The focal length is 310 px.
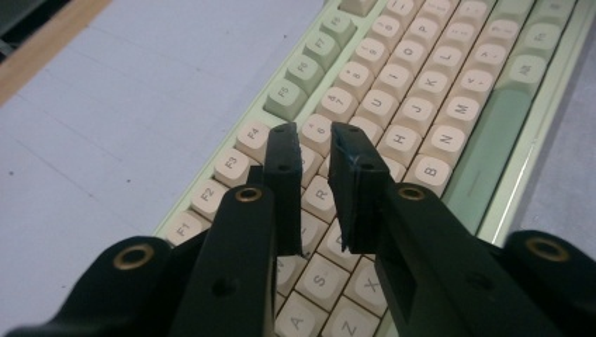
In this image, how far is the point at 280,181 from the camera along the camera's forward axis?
0.08 m

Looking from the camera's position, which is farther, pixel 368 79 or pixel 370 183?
pixel 368 79

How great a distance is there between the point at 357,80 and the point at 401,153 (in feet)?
0.15

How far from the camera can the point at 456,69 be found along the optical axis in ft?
0.53

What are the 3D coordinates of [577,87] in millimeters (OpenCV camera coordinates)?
(158, -46, 172)

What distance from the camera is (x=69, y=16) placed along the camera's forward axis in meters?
0.33

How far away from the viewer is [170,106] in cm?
22.8

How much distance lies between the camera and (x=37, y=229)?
20.3 cm

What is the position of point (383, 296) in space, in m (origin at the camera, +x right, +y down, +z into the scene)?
(0.033, 0.050, 0.120)

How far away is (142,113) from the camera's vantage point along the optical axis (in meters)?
0.23

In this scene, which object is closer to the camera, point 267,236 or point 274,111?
point 267,236

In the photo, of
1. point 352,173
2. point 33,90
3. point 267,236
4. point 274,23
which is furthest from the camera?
point 33,90

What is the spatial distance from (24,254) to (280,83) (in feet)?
0.65

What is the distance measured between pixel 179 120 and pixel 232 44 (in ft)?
0.25

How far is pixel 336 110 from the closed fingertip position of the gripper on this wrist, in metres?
0.06

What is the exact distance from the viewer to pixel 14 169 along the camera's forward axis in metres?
0.23

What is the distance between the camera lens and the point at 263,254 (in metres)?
0.06

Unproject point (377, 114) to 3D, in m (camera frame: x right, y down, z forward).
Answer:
(0.040, -0.028, 0.154)

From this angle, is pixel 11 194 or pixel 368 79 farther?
pixel 11 194

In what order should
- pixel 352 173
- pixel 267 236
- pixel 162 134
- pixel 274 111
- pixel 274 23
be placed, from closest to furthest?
1. pixel 267 236
2. pixel 352 173
3. pixel 274 111
4. pixel 162 134
5. pixel 274 23

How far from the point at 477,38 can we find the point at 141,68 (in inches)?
9.70

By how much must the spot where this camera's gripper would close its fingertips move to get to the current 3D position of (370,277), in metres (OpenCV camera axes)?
(0.025, 0.049, 0.016)

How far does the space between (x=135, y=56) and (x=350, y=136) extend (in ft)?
0.79

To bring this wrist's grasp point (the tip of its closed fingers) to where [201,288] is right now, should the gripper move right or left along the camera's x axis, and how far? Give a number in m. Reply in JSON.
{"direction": "left", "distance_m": 0.021}

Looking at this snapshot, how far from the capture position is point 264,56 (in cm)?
23.1

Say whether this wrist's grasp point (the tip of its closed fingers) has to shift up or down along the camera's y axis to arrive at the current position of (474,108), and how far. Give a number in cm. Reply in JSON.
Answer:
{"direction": "up", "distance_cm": 2.4}

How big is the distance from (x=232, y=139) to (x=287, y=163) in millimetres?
77
